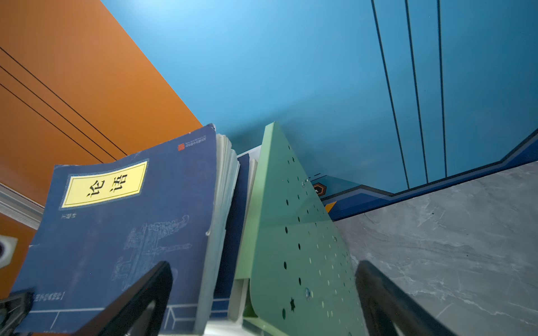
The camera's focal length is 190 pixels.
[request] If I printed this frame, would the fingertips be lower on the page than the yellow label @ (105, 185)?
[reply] yes
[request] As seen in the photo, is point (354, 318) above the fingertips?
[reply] no
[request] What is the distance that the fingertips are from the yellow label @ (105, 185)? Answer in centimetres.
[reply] 18.5 cm
